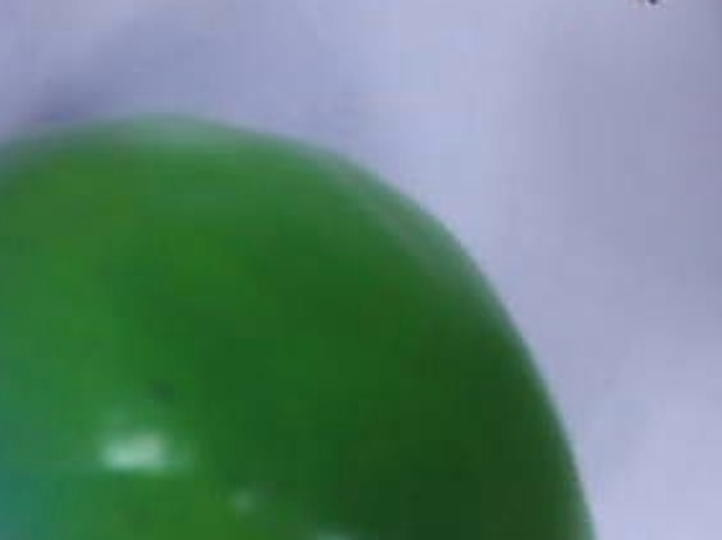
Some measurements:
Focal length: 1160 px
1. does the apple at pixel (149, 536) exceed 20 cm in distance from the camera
No.
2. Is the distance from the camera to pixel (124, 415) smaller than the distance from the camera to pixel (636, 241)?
Yes.
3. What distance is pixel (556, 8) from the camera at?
14.5 cm.
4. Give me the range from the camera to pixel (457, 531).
8.5 cm.
